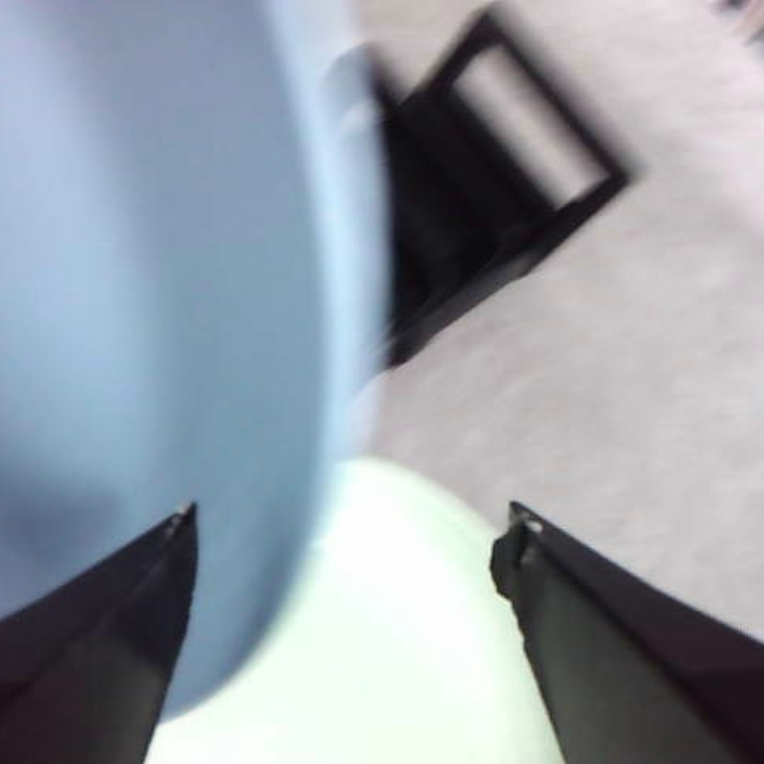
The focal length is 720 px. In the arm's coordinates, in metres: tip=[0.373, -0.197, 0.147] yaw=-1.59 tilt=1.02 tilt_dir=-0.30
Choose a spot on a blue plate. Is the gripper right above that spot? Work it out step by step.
Blue plate: pixel (70, 317)
Where the gripper would land: (183, 684)
Gap right in the image ≈ -0.057 m
Gap up in the image ≈ 0.048 m
Image right, in the arm's axes = (cos(yaw), sin(yaw)) = (cos(-1.59), sin(-1.59)) = (-0.019, -1.000)
Image up, in the arm's axes = (-sin(yaw), cos(yaw)) = (1.000, -0.019)
Move = gap right × image right + gap up × image up = -0.057 × (-0.019, -1.000) + 0.048 × (1.000, -0.019) = (0.049, 0.056) m
New position = tip + move = (0.373, -0.197) + (0.049, 0.056) = (0.422, -0.141) m
Distance to move = √(0.049² + 0.056²) = 0.074 m
Lined up (within 0.02 m)? 0.074 ≥ 0.02, so no
